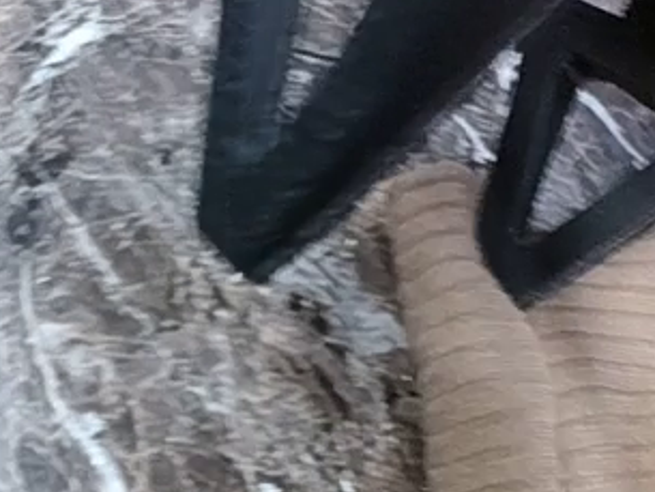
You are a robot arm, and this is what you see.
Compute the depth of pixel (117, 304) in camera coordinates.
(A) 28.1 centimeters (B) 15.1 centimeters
(B) 15.1 centimeters
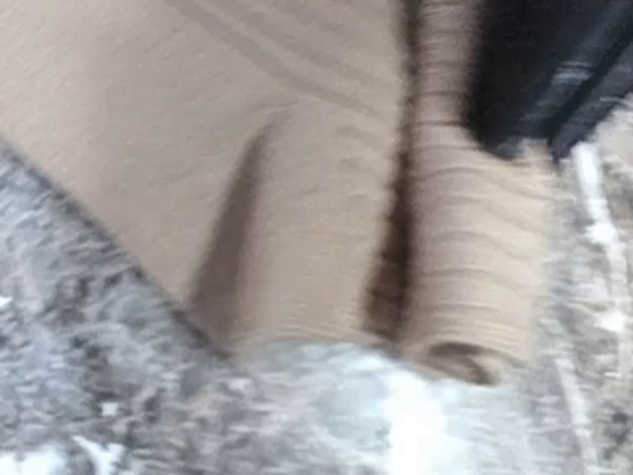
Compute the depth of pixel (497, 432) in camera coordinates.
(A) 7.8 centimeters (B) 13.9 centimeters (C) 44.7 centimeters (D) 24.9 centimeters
(B) 13.9 centimeters
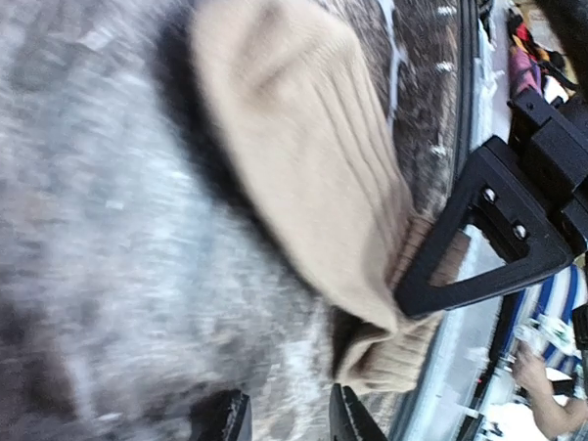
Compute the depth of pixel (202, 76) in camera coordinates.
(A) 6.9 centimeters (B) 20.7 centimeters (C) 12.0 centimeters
(A) 6.9 centimeters
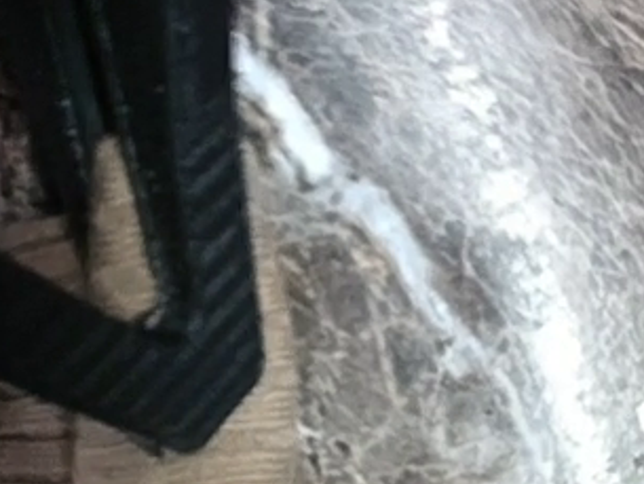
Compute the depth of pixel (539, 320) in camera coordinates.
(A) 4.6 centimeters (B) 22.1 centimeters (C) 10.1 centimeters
(C) 10.1 centimeters
